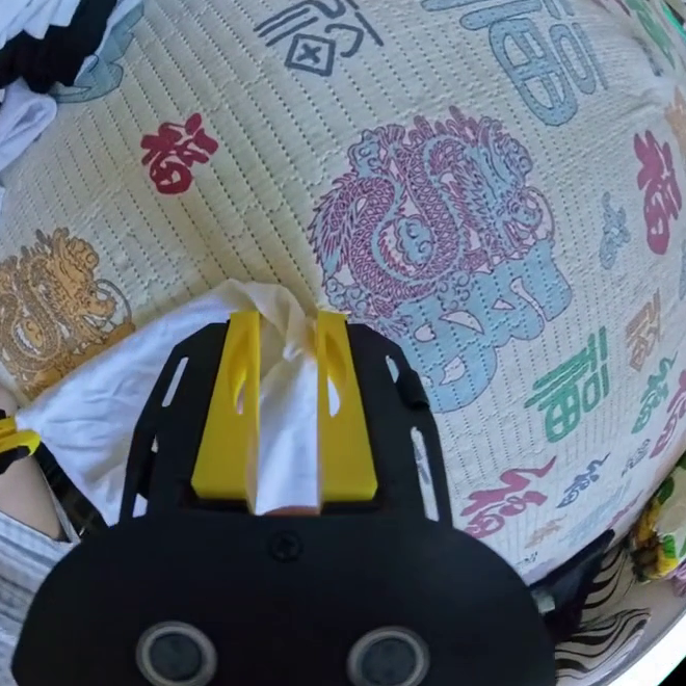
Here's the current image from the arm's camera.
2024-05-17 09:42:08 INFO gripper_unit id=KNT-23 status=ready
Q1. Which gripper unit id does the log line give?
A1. The gripper unit id in the log is KNT-23.

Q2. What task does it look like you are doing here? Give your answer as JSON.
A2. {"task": "handling a piece of white cloth, possibly to fold or arrange it"}

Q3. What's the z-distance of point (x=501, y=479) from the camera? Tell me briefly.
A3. Roughly 9.9 inches from the viewpoint.

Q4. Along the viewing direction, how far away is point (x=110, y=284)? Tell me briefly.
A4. I'd estimate 6.2 inches.

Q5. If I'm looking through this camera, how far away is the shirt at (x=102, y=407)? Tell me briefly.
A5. The shirt at (x=102, y=407) sits about 7.3 inches away.

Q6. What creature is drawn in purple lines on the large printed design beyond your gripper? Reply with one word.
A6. Dragon

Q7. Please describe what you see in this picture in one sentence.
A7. A black gripper with yellow fingers holds a piece of white fabric over a pale quilted cover printed with colourful dragons and Chinese characters, with more cloth items around the edges.

